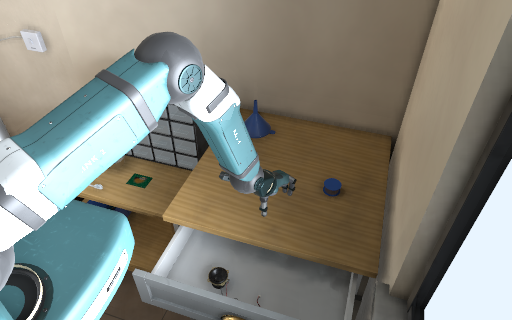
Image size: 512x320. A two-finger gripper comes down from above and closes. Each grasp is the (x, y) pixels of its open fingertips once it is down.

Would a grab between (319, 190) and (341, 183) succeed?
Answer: Yes

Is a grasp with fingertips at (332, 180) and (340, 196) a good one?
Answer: Yes

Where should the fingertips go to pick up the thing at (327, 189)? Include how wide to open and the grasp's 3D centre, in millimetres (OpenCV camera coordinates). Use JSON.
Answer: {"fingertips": [[320, 186], [343, 191]], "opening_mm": 72, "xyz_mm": [237, 91, 1196]}

